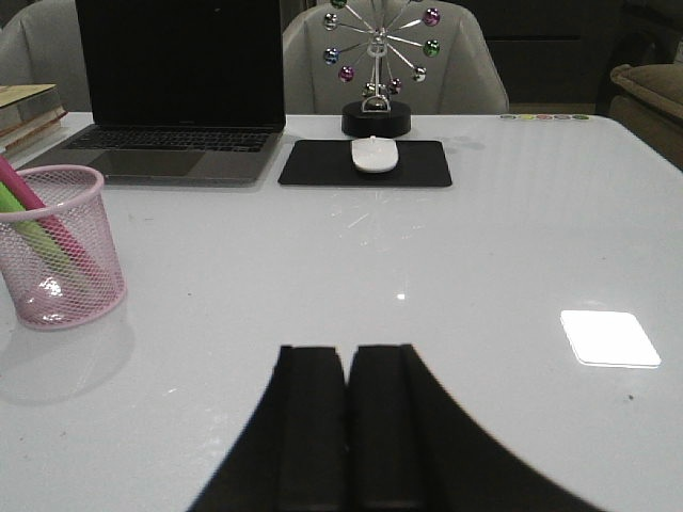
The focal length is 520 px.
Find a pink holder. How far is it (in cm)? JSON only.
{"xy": [56, 254], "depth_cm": 37.2}
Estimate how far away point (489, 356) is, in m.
0.364
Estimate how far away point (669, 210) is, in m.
0.554
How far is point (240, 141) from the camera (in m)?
0.740
